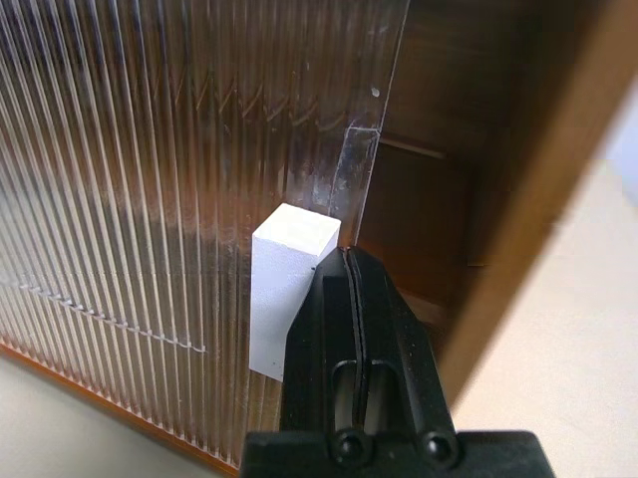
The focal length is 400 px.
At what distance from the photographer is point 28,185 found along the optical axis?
14.2cm

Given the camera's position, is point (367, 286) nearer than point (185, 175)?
Yes

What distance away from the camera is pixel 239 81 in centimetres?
9.4

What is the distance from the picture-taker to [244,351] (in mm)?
131

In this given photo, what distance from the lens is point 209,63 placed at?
0.09 m

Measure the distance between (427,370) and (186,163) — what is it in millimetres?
81

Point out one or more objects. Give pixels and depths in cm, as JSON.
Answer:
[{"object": "door handle", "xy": [291, 289], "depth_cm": 9.9}]

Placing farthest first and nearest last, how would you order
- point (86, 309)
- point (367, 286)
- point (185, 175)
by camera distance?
point (86, 309) > point (185, 175) > point (367, 286)

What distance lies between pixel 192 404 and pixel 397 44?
0.486ft

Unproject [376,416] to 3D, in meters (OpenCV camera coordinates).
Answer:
(0.012, 0.034, 0.074)

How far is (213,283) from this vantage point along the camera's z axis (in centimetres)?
12.2

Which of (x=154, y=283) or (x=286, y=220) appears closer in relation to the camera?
(x=286, y=220)

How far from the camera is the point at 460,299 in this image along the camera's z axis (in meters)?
0.10

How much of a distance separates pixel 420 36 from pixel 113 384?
7.48 inches

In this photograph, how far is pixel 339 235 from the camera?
0.11 metres

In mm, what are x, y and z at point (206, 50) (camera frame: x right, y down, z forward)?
(-25, -44, 91)

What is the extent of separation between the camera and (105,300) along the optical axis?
0.14 meters

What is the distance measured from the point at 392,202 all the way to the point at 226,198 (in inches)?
1.82
